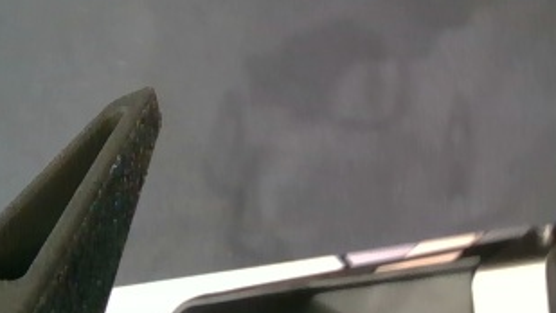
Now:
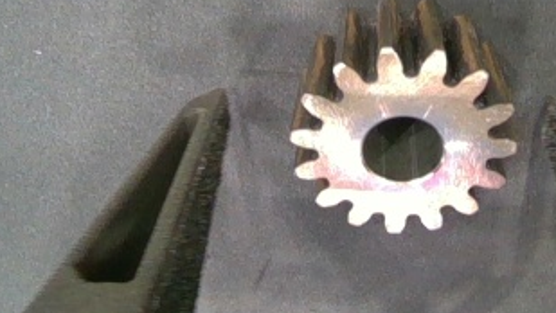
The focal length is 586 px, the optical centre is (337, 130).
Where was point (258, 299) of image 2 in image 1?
[504, 69]
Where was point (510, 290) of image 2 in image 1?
out of view
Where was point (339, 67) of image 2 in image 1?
out of view
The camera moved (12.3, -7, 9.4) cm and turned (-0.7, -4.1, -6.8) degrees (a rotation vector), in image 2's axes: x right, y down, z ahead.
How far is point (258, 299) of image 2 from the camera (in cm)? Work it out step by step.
In image 1: (504, 69)
Lens distortion: small
Without the rotation = (504, 69) rotated by (0.7, 4.1, 6.8) degrees = (557, 83)
Parallax in x = 557 - 258 = 299 px
Pixels from centre = 557 - 337 = 220 px
Depth = (focal length · move right - pixels from centre · move ahead) / parallax = (586 · 12.3 - 220 · 9.4) / 299 = (7207.8 - 2068) / 299 = 5139.8 / 299 = 17.2 cm
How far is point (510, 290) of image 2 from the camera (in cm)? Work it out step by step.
In image 1: out of view, so can't triangulate
Depth by eye ≈ 16.4 cm
